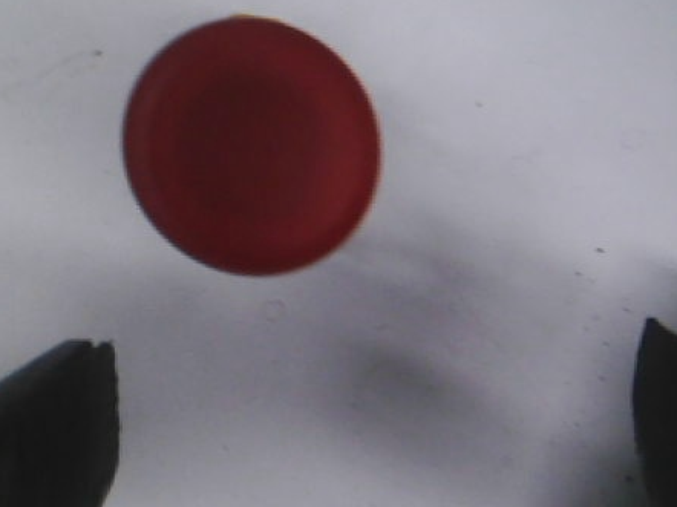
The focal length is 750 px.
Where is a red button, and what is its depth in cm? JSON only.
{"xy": [251, 146], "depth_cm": 10.9}
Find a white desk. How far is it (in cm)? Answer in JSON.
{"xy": [576, 66], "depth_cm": 19.3}
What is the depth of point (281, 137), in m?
0.110
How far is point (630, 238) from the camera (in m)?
0.199
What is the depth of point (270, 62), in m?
0.109
